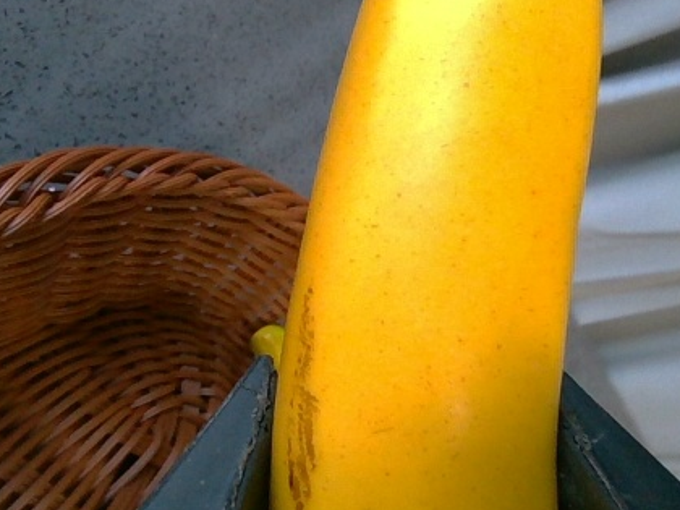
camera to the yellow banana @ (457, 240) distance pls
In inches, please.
2.9
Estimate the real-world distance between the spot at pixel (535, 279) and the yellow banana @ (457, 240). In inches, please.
0.4
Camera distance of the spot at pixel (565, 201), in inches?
3.1
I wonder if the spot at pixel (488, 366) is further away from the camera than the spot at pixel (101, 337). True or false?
false
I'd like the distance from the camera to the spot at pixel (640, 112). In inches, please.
16.8
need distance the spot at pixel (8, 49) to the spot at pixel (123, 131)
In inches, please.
1.9
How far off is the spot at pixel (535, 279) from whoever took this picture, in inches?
3.0
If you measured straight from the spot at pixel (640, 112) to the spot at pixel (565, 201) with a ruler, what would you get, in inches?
15.7
